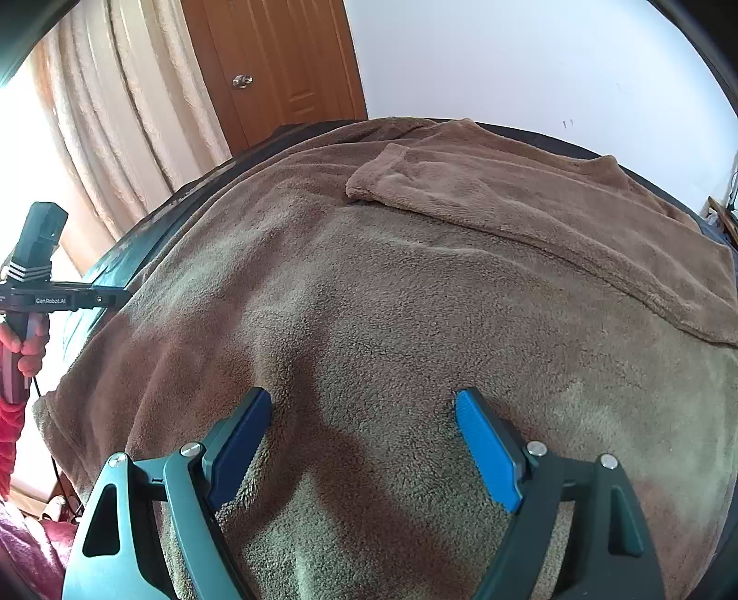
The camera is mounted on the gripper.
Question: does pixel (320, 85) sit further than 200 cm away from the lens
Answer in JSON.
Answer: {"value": false}

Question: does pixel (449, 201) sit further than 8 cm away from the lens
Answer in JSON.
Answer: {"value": true}

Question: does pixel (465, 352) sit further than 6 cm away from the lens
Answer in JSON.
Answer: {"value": true}

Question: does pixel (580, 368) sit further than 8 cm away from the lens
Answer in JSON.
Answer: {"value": true}

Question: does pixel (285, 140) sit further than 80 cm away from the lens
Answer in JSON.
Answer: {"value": false}

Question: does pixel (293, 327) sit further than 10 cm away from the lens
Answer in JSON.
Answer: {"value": true}

